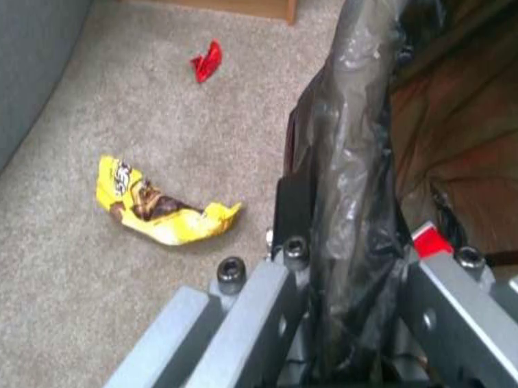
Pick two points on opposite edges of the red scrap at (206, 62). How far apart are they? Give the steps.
True size ≈ 6.6 cm
Opposite edges: (194, 74), (221, 49)
Size in the image = √((221 − 194)² + (74 − 49)²) = 37 px
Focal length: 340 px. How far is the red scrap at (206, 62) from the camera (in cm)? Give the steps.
Depth = focal length × true size / size in the image = 340 × 6.6 / 37 = 60.6 cm
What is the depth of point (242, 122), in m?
0.569
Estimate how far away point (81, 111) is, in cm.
55.4
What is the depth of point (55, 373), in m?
0.337
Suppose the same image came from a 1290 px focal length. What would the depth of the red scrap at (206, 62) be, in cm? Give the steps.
Depth = focal length × true size / size in the image = 1290 × 6.6 / 37 = 230.1 cm
